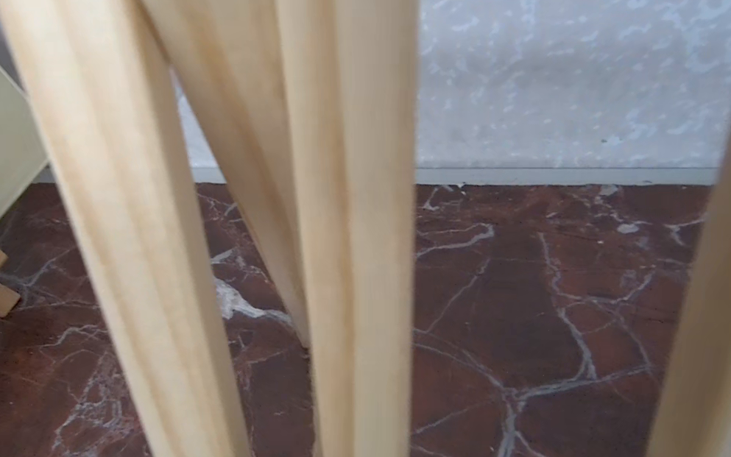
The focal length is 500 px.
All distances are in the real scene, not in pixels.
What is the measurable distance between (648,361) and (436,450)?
0.421 feet

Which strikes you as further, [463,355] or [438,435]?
[463,355]

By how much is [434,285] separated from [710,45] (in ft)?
0.70

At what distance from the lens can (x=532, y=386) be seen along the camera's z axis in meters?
0.30

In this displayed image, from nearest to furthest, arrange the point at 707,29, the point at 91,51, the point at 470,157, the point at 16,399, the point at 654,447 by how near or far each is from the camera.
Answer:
the point at 91,51, the point at 654,447, the point at 16,399, the point at 707,29, the point at 470,157

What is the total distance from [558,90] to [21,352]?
0.40 metres

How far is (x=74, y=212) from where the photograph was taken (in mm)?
56

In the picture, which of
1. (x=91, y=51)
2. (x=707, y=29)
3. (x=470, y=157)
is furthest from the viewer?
(x=470, y=157)

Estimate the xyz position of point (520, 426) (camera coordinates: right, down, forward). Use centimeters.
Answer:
(7.9, 10.0, 28.5)

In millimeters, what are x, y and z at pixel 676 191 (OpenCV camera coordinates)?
(201, -22, 384)

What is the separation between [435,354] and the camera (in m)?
0.31

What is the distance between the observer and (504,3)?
33.2 centimetres

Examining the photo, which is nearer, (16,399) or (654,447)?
(654,447)

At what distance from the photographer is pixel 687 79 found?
373mm

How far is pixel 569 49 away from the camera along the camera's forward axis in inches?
14.00

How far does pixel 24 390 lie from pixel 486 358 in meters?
0.29

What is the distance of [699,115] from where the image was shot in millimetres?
394

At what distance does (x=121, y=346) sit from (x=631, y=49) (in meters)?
0.37

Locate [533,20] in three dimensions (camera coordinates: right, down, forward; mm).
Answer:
(99, -119, 340)

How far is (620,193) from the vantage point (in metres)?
0.38

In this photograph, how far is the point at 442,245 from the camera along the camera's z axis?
355 millimetres

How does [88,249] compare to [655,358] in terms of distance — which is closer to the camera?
[88,249]

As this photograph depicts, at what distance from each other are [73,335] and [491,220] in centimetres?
29.8
